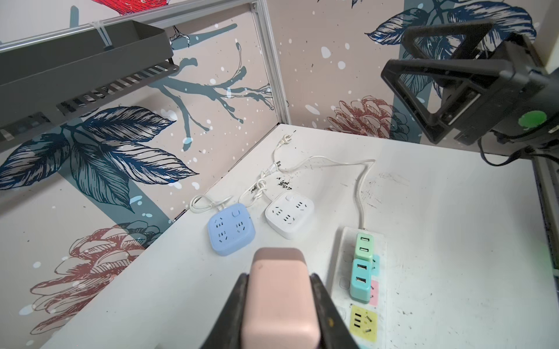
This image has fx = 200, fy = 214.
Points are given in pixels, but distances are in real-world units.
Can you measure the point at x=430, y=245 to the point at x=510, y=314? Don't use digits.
Eleven centimetres.
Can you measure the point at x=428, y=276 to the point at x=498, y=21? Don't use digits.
Forty-seven centimetres.
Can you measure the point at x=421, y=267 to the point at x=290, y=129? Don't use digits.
Fifty-seven centimetres.
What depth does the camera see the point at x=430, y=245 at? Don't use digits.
Thirty-six centimetres.
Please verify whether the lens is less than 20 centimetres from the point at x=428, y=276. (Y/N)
N.
